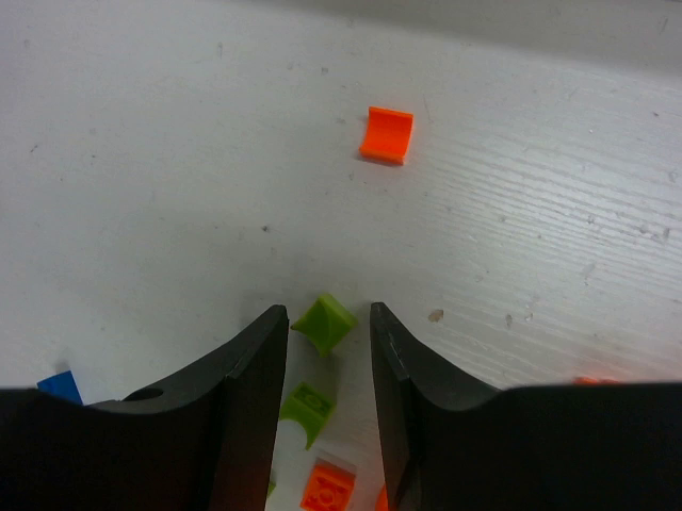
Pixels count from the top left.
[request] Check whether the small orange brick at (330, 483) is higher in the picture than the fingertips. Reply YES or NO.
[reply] NO.
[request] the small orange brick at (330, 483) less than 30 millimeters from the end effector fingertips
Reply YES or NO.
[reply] NO
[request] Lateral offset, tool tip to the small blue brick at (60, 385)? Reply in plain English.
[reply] Probably 111 millimeters left.
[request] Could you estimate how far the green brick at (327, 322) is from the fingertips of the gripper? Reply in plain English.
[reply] It's 6 millimeters.
